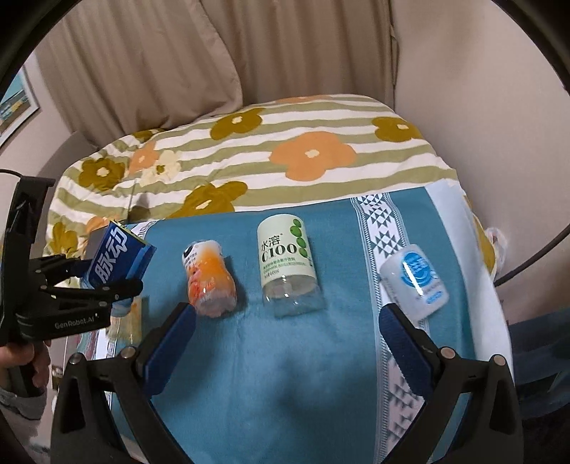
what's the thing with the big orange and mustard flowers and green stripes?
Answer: a bed cover
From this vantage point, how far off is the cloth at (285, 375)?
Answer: 8.5 inches.
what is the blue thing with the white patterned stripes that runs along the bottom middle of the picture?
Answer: it's a tablecloth covering a table.
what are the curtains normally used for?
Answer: they're used to cover a window and block out light.
